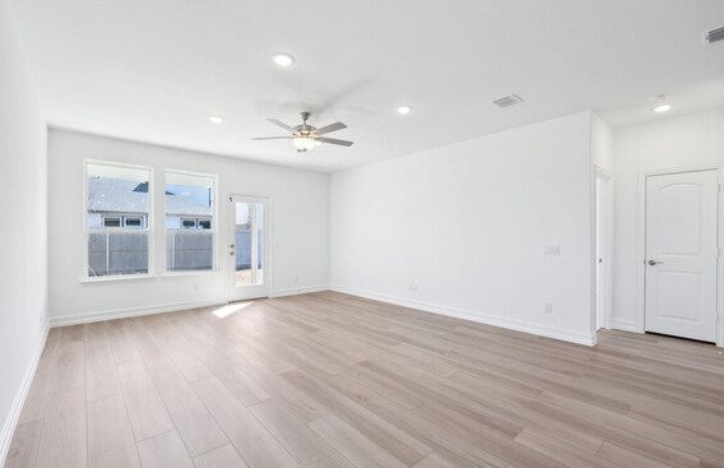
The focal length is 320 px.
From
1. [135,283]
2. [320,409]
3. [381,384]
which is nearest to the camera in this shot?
[320,409]

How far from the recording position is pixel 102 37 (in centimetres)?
247

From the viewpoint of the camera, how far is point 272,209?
22.3ft

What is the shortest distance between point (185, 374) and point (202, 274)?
314cm

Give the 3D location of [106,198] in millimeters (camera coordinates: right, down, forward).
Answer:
(-4020, -556, 4931)

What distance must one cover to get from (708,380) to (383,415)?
10.2 feet

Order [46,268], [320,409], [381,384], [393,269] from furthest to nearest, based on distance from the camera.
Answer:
1. [393,269]
2. [46,268]
3. [381,384]
4. [320,409]

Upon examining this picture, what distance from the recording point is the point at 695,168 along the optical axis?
14.0 feet

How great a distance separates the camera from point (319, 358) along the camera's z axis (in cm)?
343

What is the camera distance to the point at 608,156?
466 centimetres

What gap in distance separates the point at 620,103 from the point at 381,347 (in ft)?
12.9

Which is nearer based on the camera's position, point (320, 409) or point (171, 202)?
point (320, 409)

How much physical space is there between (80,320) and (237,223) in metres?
2.85

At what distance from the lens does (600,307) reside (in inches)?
186

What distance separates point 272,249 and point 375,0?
17.6 ft

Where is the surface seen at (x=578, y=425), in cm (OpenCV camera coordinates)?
(151, 134, 230)

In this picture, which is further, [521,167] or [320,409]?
[521,167]

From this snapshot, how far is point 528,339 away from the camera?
13.6 ft

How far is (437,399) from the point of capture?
2.61m

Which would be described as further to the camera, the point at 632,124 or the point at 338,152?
the point at 338,152

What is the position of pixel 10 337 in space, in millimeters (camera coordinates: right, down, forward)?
(-2456, 723, 2137)

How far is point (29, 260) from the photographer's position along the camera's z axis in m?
2.92

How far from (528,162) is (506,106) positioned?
1008mm
